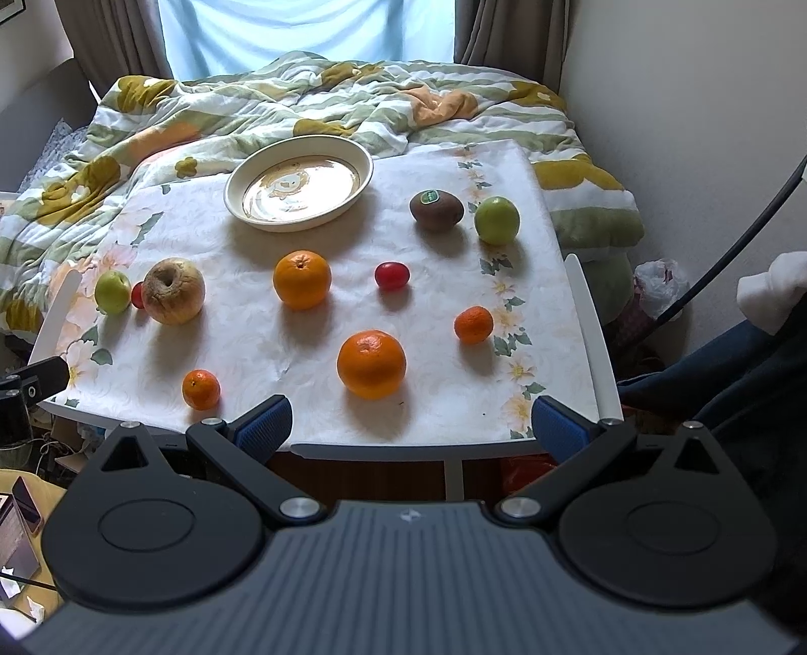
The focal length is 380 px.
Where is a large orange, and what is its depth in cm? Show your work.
Pixel: (371, 362)
Edge pixels: (359, 332), (384, 396)
Apparent size = √((384 - 359)² + (396 - 332)²) = 69 px
Real size ≈ 5.6 cm
Distance = focal length · real size / apparent size = 380 · 5.6 / 69 = 30.8 cm
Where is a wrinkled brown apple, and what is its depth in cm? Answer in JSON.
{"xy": [175, 282], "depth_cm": 31.8}
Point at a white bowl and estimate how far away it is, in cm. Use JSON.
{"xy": [298, 183], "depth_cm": 47.0}
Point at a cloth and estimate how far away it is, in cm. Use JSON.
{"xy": [127, 362], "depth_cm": 32.2}
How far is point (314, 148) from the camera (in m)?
0.498
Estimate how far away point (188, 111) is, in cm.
82.7
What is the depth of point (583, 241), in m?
0.616
